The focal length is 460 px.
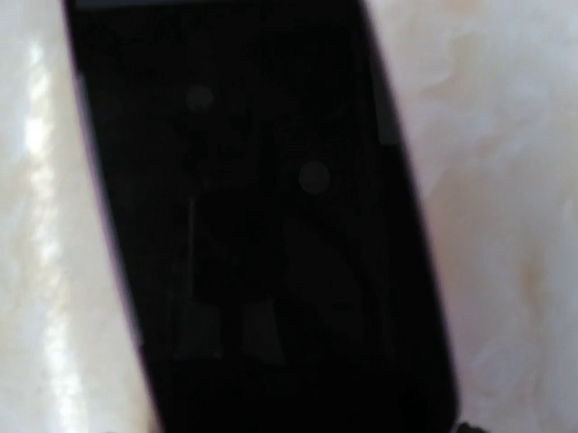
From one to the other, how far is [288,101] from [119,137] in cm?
4.0

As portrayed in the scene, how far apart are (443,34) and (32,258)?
4.71 inches

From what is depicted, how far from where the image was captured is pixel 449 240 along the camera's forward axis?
114mm

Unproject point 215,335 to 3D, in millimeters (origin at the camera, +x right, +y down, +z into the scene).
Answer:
(-15, 26, 99)

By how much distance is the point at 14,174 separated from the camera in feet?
0.338

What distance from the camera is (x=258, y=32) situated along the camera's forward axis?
104mm

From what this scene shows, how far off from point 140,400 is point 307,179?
0.068 metres

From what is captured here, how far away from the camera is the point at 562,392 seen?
0.389 feet

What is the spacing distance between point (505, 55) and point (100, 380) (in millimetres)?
136

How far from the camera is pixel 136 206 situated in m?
0.102

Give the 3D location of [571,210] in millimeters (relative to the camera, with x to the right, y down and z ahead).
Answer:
(82, -2, 118)

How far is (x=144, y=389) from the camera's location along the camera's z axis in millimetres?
106

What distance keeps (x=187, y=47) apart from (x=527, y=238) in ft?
0.331

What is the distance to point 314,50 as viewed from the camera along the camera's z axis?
105 millimetres

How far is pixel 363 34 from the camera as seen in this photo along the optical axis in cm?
10.9

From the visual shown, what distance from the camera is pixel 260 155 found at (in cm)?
10.5

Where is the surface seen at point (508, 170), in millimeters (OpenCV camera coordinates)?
(60, -13, 116)
